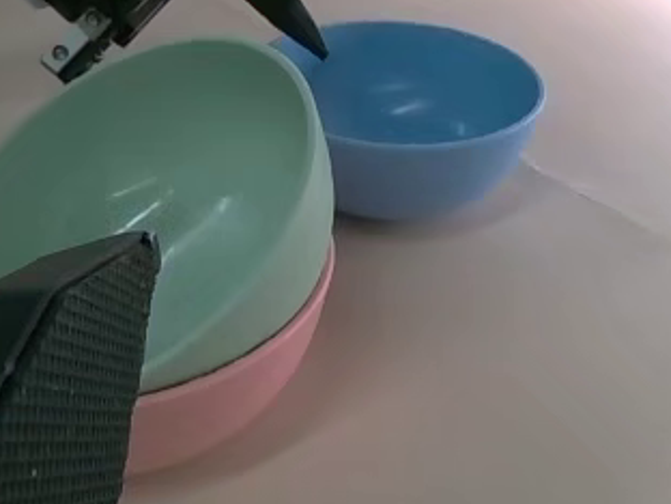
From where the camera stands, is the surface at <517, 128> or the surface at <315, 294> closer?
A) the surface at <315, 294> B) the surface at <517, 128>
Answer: A) the surface at <315, 294>
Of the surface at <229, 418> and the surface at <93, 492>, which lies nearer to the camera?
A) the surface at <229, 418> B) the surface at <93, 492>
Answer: B) the surface at <93, 492>
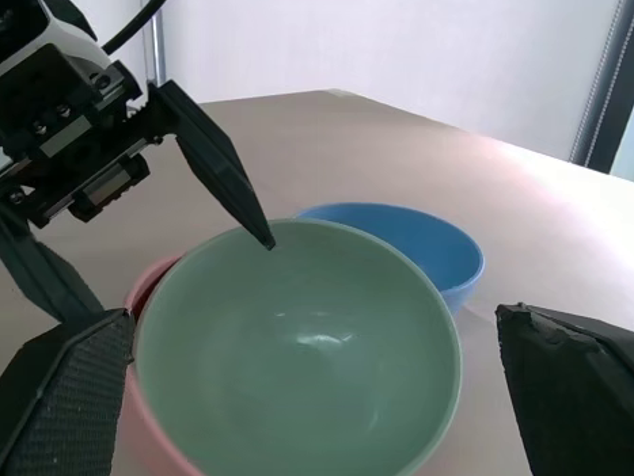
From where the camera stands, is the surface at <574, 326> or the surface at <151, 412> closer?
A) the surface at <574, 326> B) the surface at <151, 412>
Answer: A) the surface at <574, 326>
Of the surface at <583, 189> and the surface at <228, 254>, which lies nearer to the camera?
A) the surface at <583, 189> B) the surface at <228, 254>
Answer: B) the surface at <228, 254>
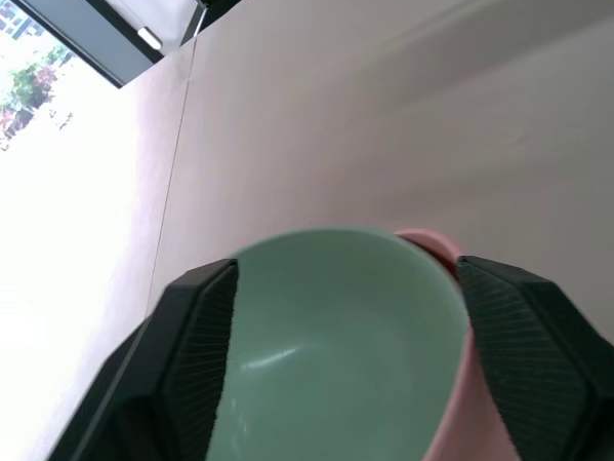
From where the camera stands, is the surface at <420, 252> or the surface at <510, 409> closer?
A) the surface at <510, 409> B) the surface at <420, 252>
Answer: A) the surface at <510, 409>
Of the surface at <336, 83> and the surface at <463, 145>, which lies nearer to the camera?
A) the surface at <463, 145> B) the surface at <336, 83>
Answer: A) the surface at <463, 145>
